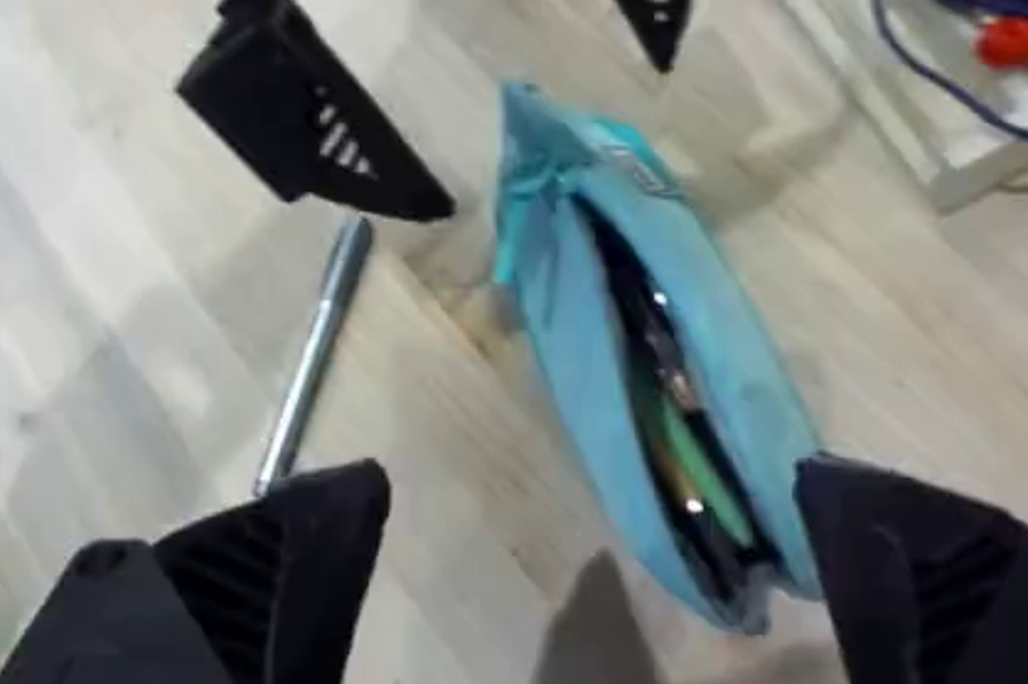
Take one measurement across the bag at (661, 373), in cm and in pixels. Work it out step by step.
Actual size ≈ 20.9 cm
Edge pixels: (517, 85), (768, 587)
Size in pixels = √((768 - 517)² + (587 - 85)²) = 561 px
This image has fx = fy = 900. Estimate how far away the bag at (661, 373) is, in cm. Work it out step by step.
Depth = focal length · actual size / size in pixels = 900 · 20.9 / 561 = 33.5 cm
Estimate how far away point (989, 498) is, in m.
0.35
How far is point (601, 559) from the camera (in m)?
0.38
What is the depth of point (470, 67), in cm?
45.0
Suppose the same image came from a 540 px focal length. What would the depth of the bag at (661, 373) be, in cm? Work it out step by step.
Depth = focal length · actual size / size in pixels = 540 · 20.9 / 561 = 20.1 cm
